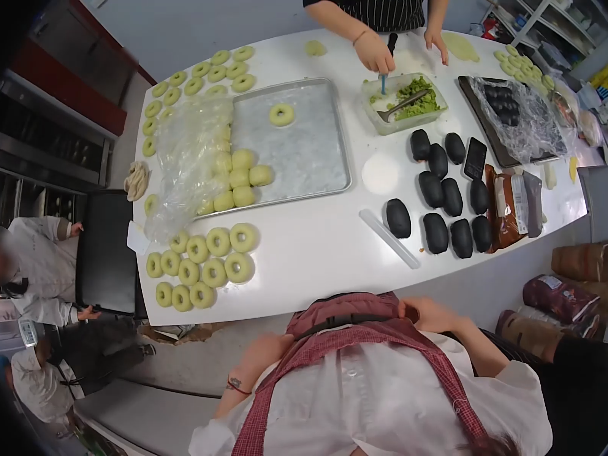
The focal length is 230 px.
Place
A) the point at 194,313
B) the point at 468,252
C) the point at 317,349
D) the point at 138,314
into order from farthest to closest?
the point at 138,314 > the point at 194,313 > the point at 468,252 > the point at 317,349

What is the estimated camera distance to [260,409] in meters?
0.20

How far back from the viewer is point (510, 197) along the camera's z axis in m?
0.49

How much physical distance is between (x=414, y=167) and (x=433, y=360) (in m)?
0.57

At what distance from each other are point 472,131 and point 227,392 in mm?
1000

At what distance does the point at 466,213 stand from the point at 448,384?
1.950 feet

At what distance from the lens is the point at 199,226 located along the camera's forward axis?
2.164 feet

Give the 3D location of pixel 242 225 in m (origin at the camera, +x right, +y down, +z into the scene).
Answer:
(-0.176, -0.007, 0.649)

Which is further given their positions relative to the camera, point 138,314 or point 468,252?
point 138,314

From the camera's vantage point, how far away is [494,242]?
1.800 feet

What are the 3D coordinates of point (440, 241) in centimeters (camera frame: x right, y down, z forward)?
(37.3, 3.7, 56.2)

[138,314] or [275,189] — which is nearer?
[275,189]

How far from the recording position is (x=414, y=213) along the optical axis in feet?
2.00

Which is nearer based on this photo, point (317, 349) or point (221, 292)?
point (317, 349)

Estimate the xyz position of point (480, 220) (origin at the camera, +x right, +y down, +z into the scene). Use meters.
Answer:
(0.536, -0.024, 0.568)

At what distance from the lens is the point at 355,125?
653mm

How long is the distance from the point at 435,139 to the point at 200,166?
2.365 ft

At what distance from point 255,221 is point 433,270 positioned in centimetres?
52.8

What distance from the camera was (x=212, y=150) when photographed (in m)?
0.63

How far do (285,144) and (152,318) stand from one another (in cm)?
75.0

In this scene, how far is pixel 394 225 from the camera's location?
0.57m

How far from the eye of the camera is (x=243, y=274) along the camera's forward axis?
63.6cm

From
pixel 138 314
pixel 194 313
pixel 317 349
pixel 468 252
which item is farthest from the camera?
pixel 138 314
